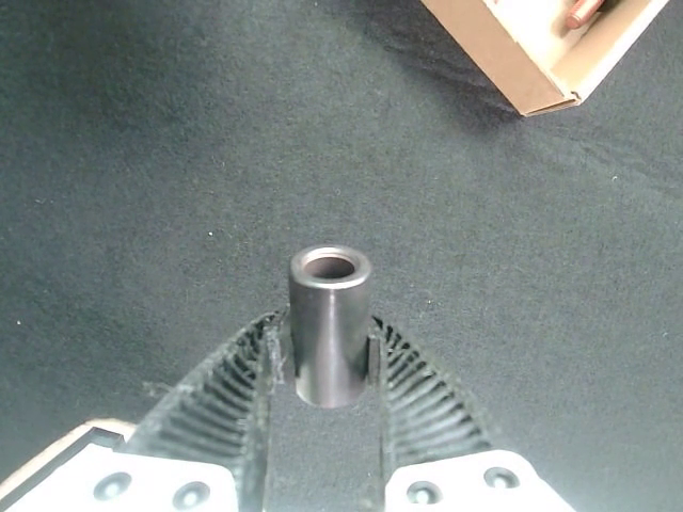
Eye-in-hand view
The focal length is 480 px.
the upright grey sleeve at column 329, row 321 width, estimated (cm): 1.9
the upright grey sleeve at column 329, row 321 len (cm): 4.1
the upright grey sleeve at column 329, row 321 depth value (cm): 11.2
